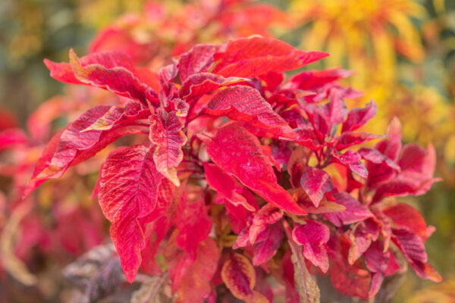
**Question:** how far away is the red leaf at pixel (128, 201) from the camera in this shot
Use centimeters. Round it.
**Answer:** 50

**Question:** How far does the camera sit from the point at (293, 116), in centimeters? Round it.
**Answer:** 58

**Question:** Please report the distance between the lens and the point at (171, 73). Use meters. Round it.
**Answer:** 0.57

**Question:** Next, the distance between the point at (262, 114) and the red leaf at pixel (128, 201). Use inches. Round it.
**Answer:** 5

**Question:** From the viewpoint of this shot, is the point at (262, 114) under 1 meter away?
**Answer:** Yes

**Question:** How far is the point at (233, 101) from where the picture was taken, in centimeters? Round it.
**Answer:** 52

